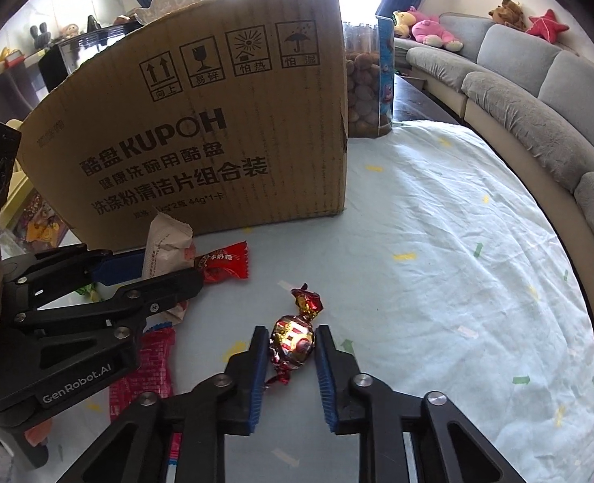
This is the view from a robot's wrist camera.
Q1. What is the distance between the round red-and-gold foil candy @ (292, 338) and the small red candy wrapper @ (223, 264), measured point to point?
[1] 40 mm [2] 24 mm [3] 65 mm [4] 108 mm
A1. 3

Q2. So how far away from us is the round red-and-gold foil candy @ (292, 338) in this picture?
[1] 230 mm [2] 110 mm
A2. 2

Q3. How far is the small red candy wrapper @ (223, 264) from where the picture was taken?
[1] 148 mm [2] 308 mm
A3. 1

Q4. Is the pale blue cloth @ (450, 270) less than 60 mm away from where the picture was taken?
[1] No [2] Yes
A4. 1

Q5. What's the range from the camera to the green candy @ (86, 292)?
[1] 290 mm [2] 156 mm
A5. 2

Q6. The point at (454, 256) or the point at (383, 145): which one is farther away from the camera?
[1] the point at (454, 256) [2] the point at (383, 145)
A6. 2

Q7. Quick one: depth of the point at (221, 334)?
[1] 35 mm [2] 129 mm [3] 18 mm [4] 68 mm
A7. 2

